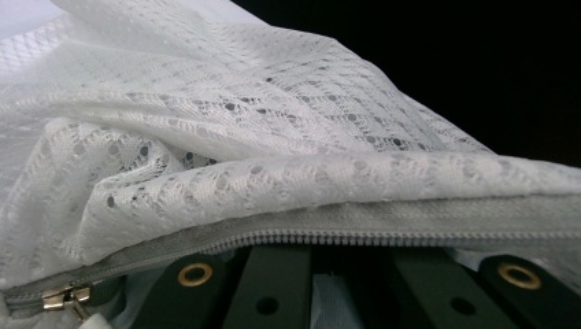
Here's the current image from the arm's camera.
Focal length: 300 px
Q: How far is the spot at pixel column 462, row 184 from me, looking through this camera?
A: 2.5 inches.
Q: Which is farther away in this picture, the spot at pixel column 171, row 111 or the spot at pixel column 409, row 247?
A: The spot at pixel column 171, row 111.
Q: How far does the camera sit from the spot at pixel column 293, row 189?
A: 2.6 inches.
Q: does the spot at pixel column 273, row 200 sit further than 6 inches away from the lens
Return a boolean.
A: False
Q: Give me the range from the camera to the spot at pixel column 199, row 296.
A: 2.2 inches.
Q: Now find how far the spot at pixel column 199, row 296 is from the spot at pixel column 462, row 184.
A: 2.3 inches.
